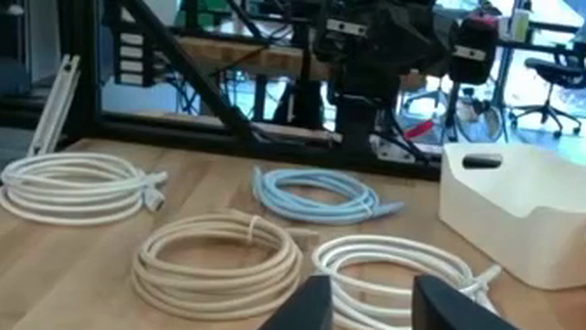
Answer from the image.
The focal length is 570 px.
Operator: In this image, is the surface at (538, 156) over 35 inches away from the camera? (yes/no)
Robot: No.
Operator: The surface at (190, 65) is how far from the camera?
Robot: 30.0 inches.
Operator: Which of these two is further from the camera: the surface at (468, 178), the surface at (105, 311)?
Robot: The surface at (468, 178).
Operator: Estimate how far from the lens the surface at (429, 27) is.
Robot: 22.2 inches.
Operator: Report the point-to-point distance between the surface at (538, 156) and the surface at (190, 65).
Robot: 17.7 inches.
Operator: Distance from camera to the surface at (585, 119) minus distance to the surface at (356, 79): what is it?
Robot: 133.7 inches.
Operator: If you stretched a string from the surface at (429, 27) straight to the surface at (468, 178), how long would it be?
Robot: 7.3 inches.
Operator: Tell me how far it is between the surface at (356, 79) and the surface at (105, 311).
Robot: 17.5 inches.
